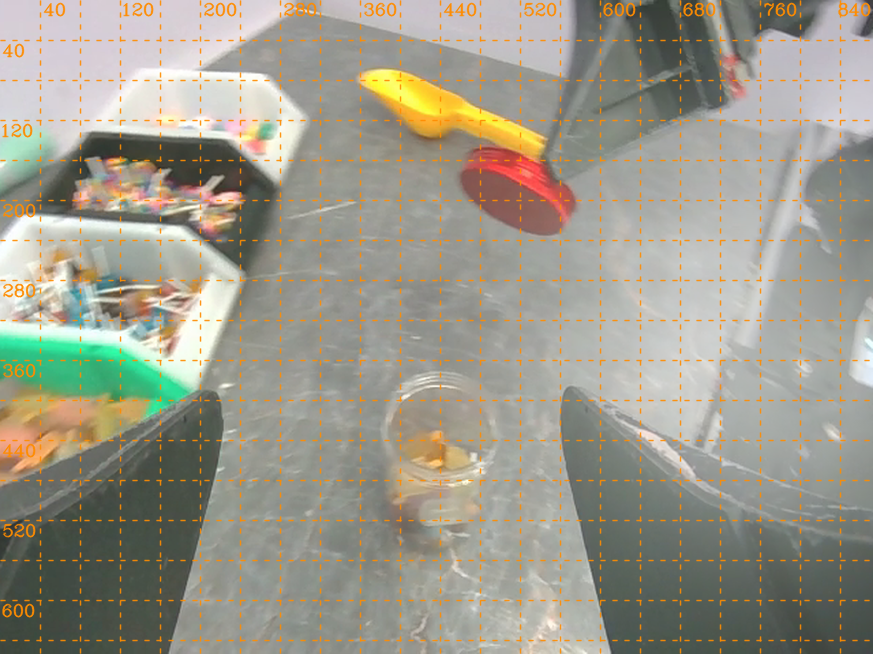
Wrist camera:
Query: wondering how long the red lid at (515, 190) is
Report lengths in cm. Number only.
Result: 5.9
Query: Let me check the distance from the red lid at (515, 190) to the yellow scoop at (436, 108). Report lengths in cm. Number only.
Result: 39.2
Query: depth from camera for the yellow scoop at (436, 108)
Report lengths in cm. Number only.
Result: 64.1
